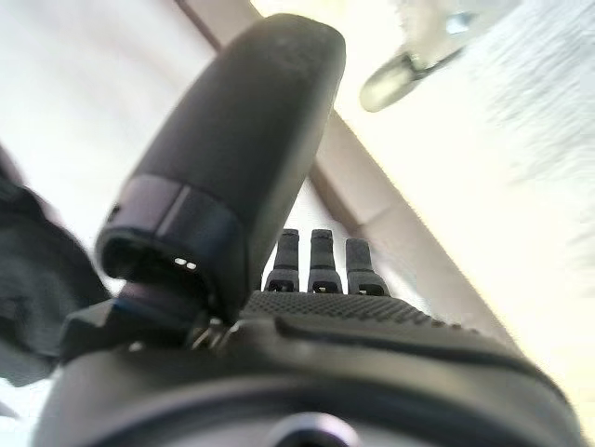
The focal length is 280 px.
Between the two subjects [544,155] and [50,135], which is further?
[544,155]

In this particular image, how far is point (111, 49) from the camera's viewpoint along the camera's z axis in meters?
0.344

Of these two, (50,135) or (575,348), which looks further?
(575,348)

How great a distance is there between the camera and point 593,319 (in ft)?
1.851

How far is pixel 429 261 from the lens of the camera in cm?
47.0

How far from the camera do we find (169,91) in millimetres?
355

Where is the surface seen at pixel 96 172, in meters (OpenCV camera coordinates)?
(-0.201, -0.056, 0.321)

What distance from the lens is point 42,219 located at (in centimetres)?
32.3

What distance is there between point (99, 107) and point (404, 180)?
0.550 meters

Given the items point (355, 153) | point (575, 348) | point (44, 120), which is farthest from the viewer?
point (575, 348)

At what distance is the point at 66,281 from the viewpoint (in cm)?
30.9

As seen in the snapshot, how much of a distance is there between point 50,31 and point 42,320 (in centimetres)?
32.8

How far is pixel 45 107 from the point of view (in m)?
0.318

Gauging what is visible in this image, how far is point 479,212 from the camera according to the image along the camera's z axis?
1.866 ft

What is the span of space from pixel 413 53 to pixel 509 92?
16.8 cm

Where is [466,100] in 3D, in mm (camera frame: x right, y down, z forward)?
(334, -212, 491)

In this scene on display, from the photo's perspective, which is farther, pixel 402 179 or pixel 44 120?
pixel 402 179

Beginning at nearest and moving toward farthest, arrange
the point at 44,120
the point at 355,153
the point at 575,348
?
1. the point at 44,120
2. the point at 355,153
3. the point at 575,348

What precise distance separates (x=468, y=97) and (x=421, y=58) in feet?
0.352

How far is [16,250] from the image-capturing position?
11.74 inches

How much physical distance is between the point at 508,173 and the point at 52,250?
0.706m

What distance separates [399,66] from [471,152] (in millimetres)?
206

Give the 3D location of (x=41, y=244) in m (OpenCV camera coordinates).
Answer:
(-0.253, 0.024, 0.309)
